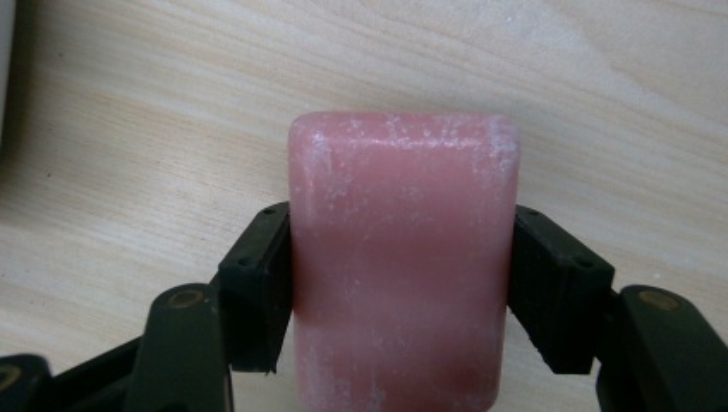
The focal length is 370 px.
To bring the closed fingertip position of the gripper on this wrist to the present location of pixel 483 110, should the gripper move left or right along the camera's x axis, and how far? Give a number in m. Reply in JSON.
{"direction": "right", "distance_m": 0.030}

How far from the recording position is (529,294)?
0.267 feet

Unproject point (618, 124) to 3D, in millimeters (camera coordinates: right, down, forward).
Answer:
(81, -26, 117)

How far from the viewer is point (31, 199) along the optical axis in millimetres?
139

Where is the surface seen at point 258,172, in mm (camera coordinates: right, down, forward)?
(-37, -12, 130)

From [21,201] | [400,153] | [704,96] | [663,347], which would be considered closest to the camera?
[663,347]

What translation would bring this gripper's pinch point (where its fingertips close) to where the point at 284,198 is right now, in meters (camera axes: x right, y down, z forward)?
(-0.036, -0.009, 0.018)

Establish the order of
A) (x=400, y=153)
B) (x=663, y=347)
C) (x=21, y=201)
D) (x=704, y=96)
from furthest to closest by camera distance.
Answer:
(x=21, y=201) → (x=704, y=96) → (x=400, y=153) → (x=663, y=347)

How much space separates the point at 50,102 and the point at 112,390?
0.403ft

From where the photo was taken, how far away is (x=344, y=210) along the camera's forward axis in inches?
3.16

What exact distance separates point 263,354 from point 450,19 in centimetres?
11.0

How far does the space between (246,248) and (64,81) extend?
0.366ft

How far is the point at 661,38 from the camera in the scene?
11.3cm

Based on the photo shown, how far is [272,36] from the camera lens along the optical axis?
0.123 metres

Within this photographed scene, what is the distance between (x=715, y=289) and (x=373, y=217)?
0.403 ft

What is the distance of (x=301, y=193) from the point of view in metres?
0.081

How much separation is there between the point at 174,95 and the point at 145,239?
0.176 ft

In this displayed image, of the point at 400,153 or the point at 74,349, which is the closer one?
the point at 400,153

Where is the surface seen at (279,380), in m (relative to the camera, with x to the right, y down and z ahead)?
(-0.031, 0.065, 0.137)

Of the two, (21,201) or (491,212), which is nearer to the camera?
(491,212)

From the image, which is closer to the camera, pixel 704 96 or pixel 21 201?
pixel 704 96

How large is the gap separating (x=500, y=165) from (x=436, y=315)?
35mm

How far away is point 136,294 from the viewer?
14.0cm

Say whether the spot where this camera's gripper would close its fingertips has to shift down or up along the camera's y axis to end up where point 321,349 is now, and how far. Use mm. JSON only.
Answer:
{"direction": "down", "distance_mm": 27}

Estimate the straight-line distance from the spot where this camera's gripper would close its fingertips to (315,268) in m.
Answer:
0.035

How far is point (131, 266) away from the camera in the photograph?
0.139m

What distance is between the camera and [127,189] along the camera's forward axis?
13.5cm
